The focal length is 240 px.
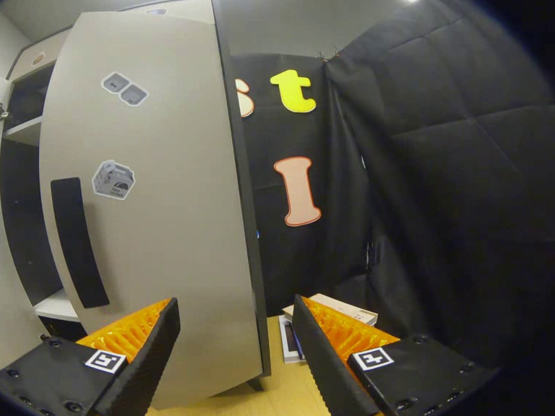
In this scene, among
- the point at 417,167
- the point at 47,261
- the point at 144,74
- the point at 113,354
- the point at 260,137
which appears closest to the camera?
the point at 113,354

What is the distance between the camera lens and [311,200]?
98.3 cm

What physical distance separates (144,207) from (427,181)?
2.738ft

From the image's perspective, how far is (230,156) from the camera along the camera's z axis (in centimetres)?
30.3

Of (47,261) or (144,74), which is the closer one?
(144,74)

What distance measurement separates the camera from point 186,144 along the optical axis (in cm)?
26.8

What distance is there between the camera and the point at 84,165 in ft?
0.631

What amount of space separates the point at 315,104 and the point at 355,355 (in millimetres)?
1176

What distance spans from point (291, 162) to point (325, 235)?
15.36 inches

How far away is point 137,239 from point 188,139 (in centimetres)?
15.8

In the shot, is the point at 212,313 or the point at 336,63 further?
the point at 336,63

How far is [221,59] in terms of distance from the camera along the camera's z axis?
291 mm

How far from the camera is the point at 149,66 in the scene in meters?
0.228

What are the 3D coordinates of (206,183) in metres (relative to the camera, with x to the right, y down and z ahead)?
(-0.090, -0.035, 0.284)

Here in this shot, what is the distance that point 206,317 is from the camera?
285 millimetres

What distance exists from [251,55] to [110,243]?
1.231 meters

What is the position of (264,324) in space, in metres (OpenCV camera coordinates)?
(-0.013, 0.217, 0.336)

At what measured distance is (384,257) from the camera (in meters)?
0.978

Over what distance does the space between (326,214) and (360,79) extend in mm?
733

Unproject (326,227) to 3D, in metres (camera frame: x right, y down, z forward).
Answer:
(0.221, 0.100, 1.018)

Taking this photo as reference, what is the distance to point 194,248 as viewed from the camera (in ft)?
0.905

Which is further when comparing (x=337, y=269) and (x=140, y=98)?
(x=337, y=269)

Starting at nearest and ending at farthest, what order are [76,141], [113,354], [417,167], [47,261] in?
[113,354] → [76,141] → [47,261] → [417,167]
